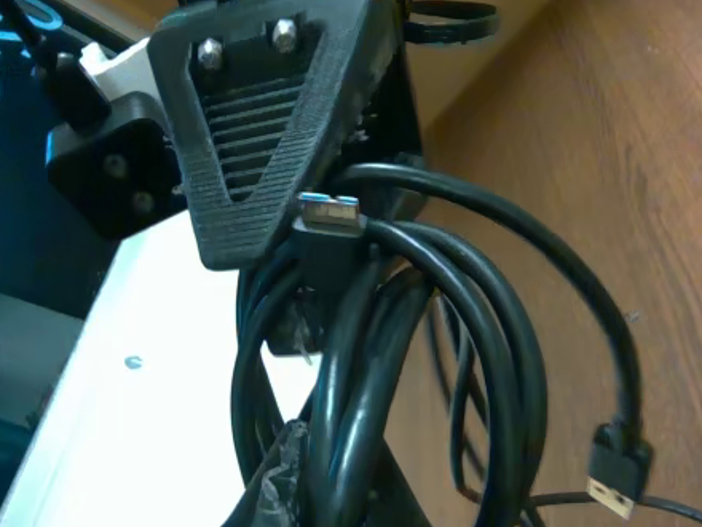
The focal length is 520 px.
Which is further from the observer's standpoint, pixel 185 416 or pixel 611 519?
pixel 185 416

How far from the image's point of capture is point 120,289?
0.61 m

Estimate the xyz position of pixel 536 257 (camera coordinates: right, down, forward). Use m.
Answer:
(0.208, -0.006, 0.583)

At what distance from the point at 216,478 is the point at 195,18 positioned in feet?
1.69

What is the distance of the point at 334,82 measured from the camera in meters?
0.11

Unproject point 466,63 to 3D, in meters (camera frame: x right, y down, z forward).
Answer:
(0.196, -0.340, 0.883)

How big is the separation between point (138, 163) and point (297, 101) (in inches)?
3.34

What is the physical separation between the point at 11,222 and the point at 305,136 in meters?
0.65

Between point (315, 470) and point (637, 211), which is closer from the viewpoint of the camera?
point (315, 470)

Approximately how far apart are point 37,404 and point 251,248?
1.812 ft

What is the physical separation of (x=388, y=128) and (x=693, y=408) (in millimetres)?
354

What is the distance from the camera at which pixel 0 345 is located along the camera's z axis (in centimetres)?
54.3

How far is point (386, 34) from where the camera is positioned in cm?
12.8

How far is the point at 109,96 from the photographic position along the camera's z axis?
0.17 m

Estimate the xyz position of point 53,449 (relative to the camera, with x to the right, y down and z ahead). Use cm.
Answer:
(-28.8, 18.0, 49.2)

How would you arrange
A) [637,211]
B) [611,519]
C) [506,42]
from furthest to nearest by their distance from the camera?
[506,42]
[637,211]
[611,519]

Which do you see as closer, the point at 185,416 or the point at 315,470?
the point at 315,470

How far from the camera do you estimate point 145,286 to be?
2.020 ft

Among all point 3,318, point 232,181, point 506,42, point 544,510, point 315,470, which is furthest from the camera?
point 506,42

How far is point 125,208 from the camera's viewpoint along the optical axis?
0.18 m

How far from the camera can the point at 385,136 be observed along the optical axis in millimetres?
166

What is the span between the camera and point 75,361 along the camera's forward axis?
560mm

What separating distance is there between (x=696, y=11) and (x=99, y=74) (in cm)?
60.3
